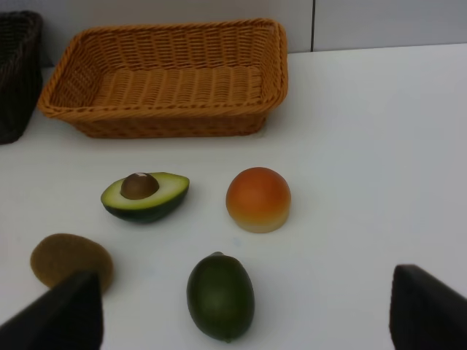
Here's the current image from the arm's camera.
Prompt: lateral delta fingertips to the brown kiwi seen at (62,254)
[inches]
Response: About 5.9in left.

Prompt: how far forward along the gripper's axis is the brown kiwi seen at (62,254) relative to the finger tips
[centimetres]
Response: The brown kiwi seen at (62,254): 24.6cm.

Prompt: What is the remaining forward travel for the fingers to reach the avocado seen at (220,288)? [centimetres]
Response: 19.3cm in the pointing direction.

